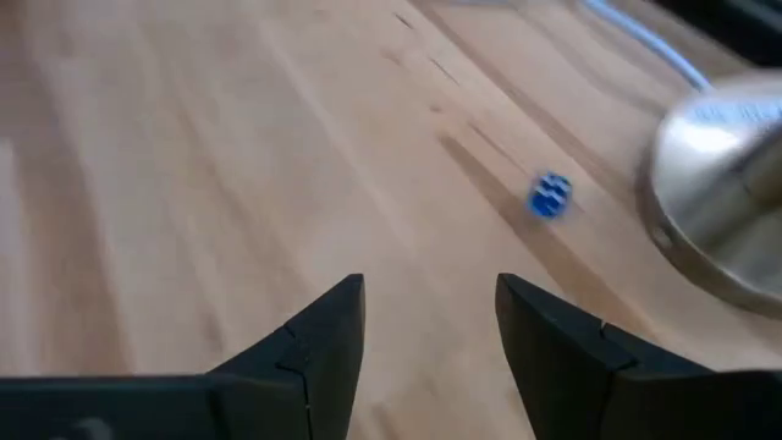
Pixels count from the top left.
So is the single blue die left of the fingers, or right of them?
right
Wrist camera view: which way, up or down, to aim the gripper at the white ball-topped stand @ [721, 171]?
up
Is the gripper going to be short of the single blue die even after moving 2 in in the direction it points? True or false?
true
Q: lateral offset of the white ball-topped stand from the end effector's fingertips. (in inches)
right: 4.7 in
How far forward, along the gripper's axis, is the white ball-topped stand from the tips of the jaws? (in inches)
2.4 in
